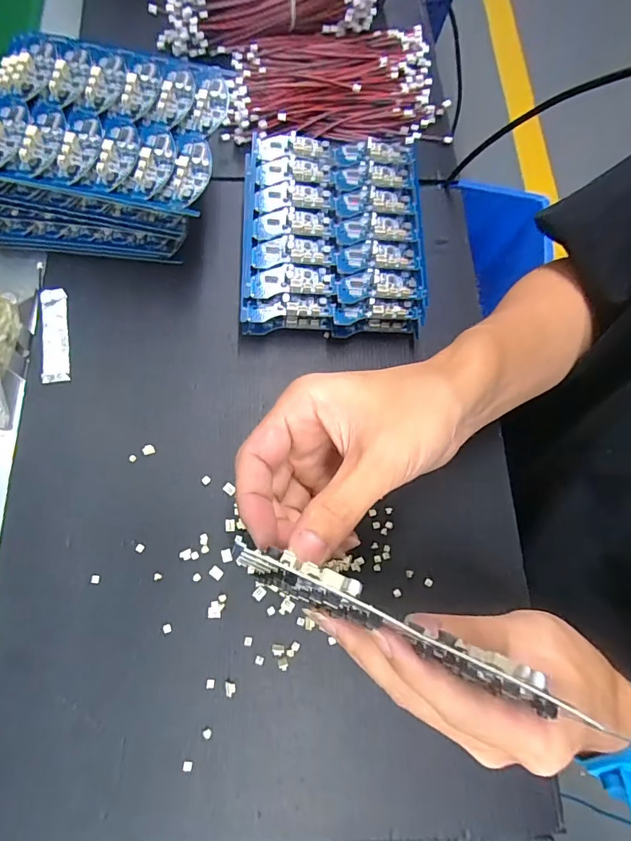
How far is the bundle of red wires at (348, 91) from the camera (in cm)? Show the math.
Edge pixels: (228, 104), (447, 104)
Physical size: about 21.0 cm
Size in pixels = 447 - 228 = 219 px
Focal length: about 450 px
Depth = focal length * physical size / size in pixels = 450 * 21.0 / 219 = 43.2 cm
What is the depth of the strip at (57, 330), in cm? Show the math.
Edge pixels: (54, 288), (56, 383)
Physical size: about 7.4 cm
Size in pixels = sqrt((56 - 54)^2 + (383 - 288)^2) = 95 px
Depth = focal length * physical size / size in pixels = 450 * 7.4 / 95 = 35.1 cm
